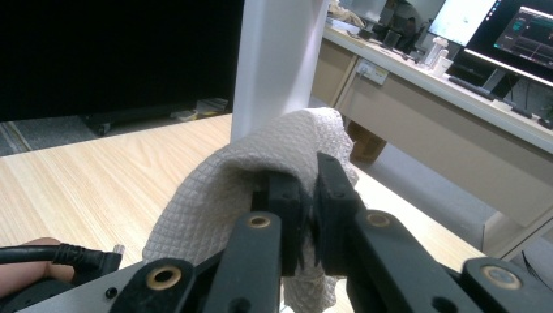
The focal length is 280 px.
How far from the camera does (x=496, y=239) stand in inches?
64.67

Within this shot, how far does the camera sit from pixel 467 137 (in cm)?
143.5

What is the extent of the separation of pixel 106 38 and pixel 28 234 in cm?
106.7

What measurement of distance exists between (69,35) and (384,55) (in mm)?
1441

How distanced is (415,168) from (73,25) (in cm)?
240.0

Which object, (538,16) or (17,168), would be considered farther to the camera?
(538,16)

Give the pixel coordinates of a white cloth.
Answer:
[261,176]

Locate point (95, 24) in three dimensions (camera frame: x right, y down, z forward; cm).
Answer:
(-66.4, -48.8, 103.7)

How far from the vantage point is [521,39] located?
1.513 meters

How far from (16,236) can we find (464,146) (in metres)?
1.711

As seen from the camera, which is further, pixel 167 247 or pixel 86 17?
pixel 86 17

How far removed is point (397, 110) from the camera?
160.8cm

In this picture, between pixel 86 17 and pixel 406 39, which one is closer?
pixel 86 17

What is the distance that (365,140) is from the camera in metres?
1.987

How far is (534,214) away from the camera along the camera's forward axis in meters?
1.367

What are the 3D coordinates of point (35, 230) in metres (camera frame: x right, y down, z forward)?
(-0.229, 0.071, 0.269)

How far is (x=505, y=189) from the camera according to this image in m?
1.406

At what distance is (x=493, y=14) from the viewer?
1544 mm
